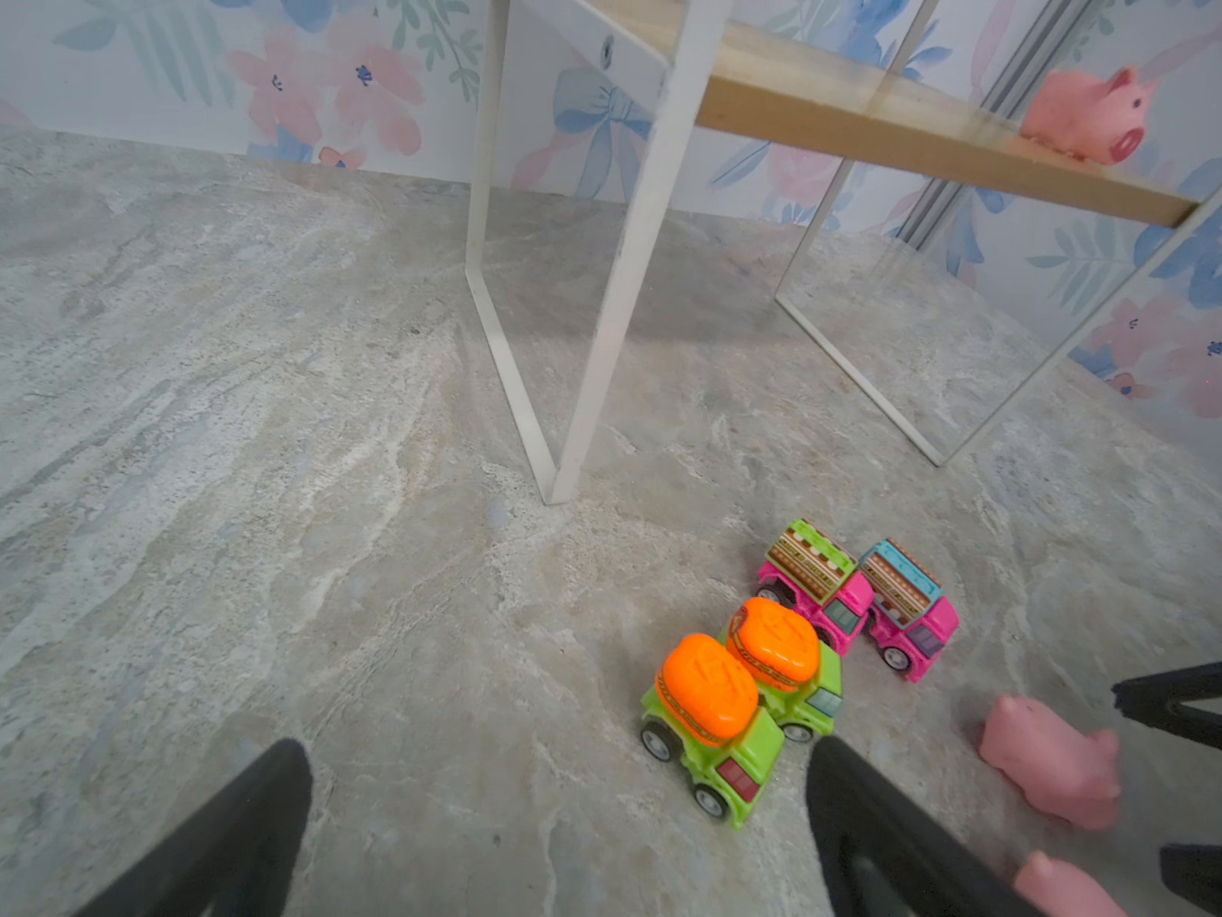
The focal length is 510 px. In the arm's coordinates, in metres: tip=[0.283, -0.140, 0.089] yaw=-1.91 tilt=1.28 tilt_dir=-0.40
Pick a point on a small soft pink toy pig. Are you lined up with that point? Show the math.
Small soft pink toy pig: pixel (1087, 112)
Where the gripper would land, going straight down: (495, 868)
Offset right in the picture ≈ 0.217 m
Offset up in the picture ≈ 0.228 m
Picture right, in the arm's axes = (cos(yaw), sin(yaw)) = (cos(-1.91), sin(-1.91)) = (-0.333, -0.943)
Picture up, in the arm's axes = (-sin(yaw), cos(yaw)) = (0.943, -0.333)
Move = offset right · picture right + offset up · picture up = 0.217 · (-0.333, -0.943) + 0.228 · (0.943, -0.333) = (0.143, -0.281) m
New position = tip + move = (0.283, -0.140) + (0.143, -0.281) = (0.426, -0.421) m
Length of the move = √(0.143² + (-0.281)²) = 0.315 m
Lined up (within 0.02 m)? 0.315 ≥ 0.02, so no
